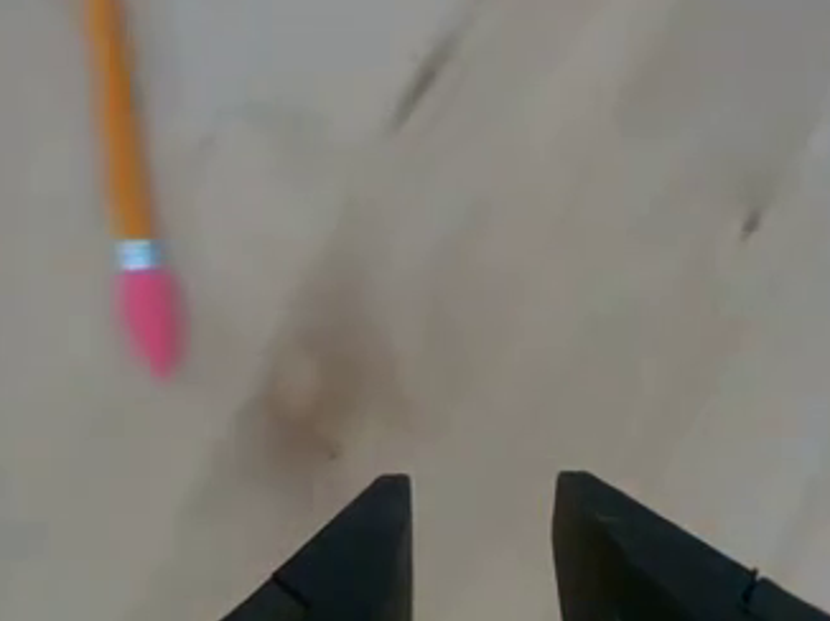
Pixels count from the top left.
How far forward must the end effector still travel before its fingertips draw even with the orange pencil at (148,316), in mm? The orange pencil at (148,316): 84 millimetres.
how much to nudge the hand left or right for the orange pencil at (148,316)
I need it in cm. I'd say 6.8 centimetres to the left.
